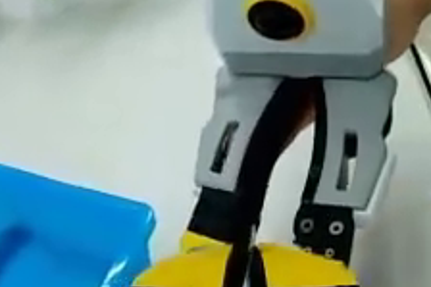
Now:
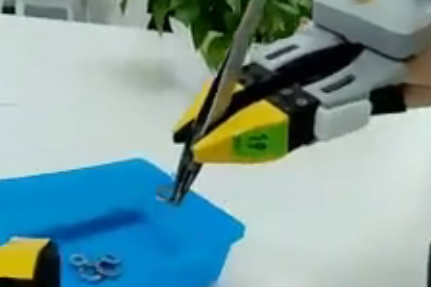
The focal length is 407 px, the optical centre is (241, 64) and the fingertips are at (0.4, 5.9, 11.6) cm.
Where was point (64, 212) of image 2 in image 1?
out of view
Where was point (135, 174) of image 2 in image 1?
out of view
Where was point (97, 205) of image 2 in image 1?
out of view
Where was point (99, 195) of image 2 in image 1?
out of view
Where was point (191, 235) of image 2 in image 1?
[95, 241]
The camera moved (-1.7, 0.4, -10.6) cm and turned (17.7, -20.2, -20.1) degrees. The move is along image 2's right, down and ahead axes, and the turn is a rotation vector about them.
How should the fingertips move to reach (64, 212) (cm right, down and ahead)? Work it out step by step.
Match in image 1: out of view, so can't triangulate
Estimated depth ≈ 28.1 cm
Right of the camera ≈ -13.8 cm
Down from the camera ≈ 11.6 cm
Offset = (right, down, depth) − fingertips = (-13.8, 11.6, 28.1) − (0.4, 5.9, 11.6) = (-14.2, 5.7, 16.5) cm
Would closing now pinch that exact spot? no
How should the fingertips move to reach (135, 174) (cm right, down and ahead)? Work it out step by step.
Match in image 1: out of view, so can't triangulate
Estimated depth ≈ 33.5 cm
Right of the camera ≈ -9.1 cm
Down from the camera ≈ 9.5 cm
Offset = (right, down, depth) − fingertips = (-9.1, 9.5, 33.5) − (0.4, 5.9, 11.6) = (-9.5, 3.6, 21.9) cm
Would closing now pinch that exact spot? no
